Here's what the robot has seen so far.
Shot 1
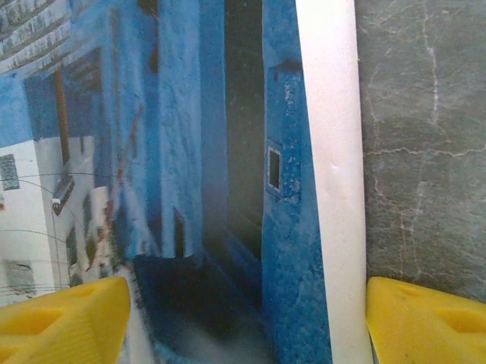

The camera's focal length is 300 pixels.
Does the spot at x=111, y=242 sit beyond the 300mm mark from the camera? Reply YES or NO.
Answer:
NO
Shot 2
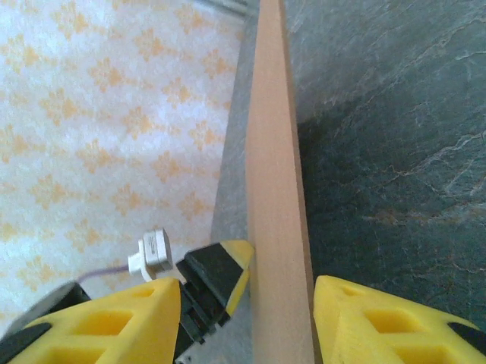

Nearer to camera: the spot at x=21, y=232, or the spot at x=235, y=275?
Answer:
the spot at x=235, y=275
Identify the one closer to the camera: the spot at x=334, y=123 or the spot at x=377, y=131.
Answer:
the spot at x=377, y=131
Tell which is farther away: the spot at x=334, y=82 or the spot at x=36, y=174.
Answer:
the spot at x=36, y=174
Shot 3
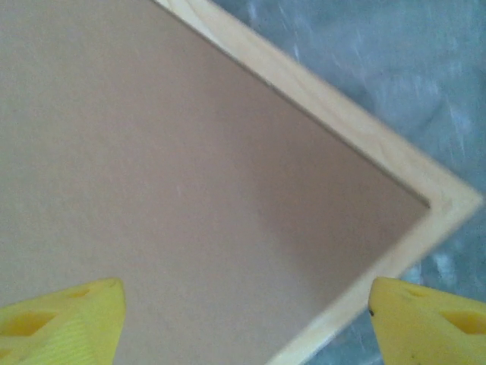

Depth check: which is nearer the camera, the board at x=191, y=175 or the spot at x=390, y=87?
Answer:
the spot at x=390, y=87
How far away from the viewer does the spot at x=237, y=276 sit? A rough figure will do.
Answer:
about 192mm
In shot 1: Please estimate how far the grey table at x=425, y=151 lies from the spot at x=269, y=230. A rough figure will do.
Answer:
about 54mm
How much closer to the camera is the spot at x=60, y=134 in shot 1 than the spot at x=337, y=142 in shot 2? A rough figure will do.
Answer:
115mm
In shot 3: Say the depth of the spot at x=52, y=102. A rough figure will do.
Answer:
about 206mm
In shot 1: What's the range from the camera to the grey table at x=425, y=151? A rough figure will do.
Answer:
about 84mm
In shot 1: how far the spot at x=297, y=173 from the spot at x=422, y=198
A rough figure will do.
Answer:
about 37mm
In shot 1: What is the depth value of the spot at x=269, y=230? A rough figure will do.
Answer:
about 103mm
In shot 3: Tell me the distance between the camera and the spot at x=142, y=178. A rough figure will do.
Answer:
about 197mm
